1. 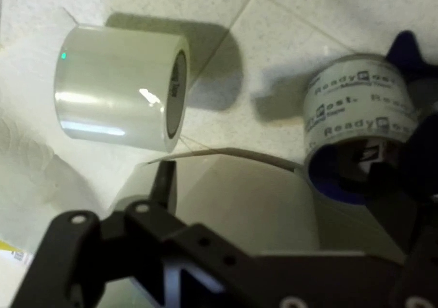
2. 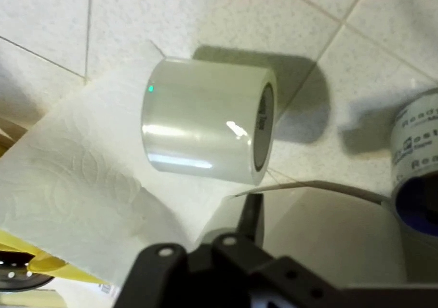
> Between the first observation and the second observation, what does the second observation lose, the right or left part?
right
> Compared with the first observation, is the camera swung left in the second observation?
yes
